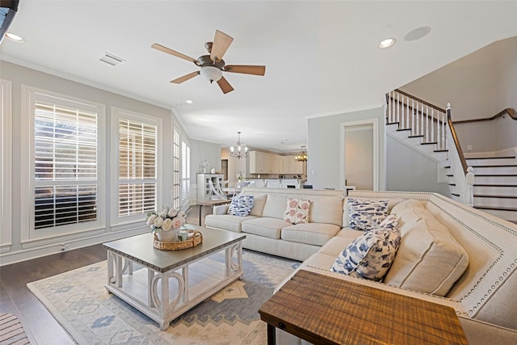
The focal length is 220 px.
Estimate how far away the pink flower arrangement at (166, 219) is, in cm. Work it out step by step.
Opposite edges: (146, 220), (185, 218)
Real size ~ 36.8 cm
Size in pixels = sqrt((185 - 146)**2 + (220 - 218)**2) = 39 px
Depth = focal length * real size / size in pixels = 220 * 36.8 / 39 = 207.6 cm
